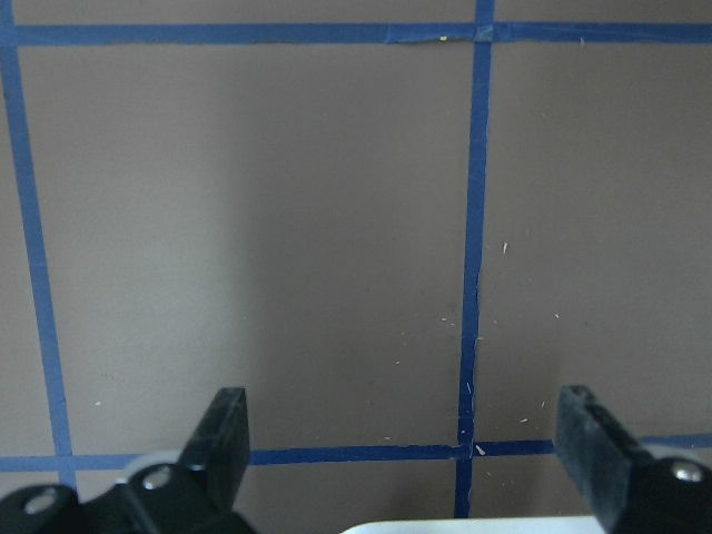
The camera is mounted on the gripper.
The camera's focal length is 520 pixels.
**What's the straight distance from the surface at [235, 246] over to the surface at [686, 193]?**
0.253 m

**Depth estimate for the surface at [630, 105], please.**
0.278 m

**Relative to the camera, is the surface at [645, 450] nearer than the surface at [334, 45]?**
Yep

**Camera-to-surface at [235, 246] range?**
0.286 m

**Give me the depth of the surface at [59, 442].**
0.306 m

**The surface at [575, 402] — depth?**
0.130 m

